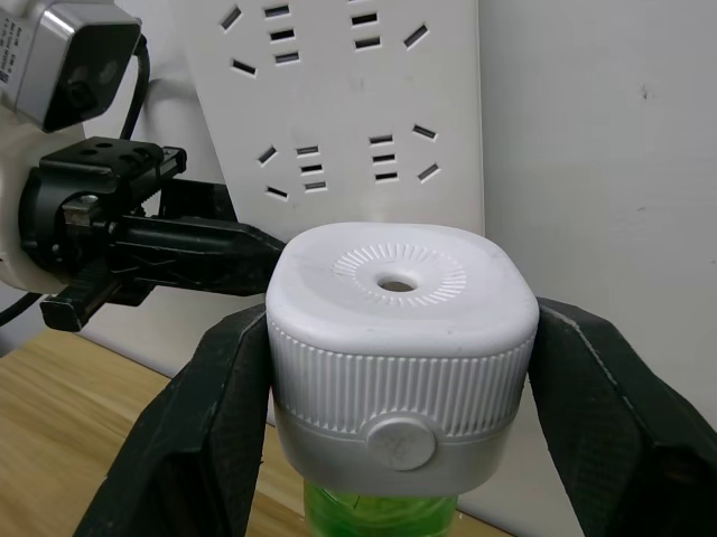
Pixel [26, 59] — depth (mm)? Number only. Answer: 126
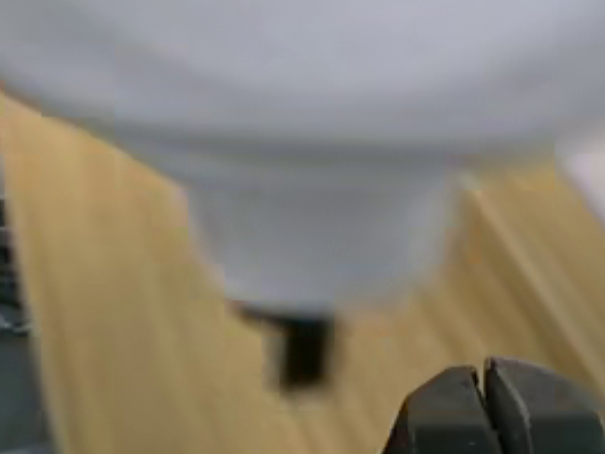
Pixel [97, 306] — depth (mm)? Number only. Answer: 440
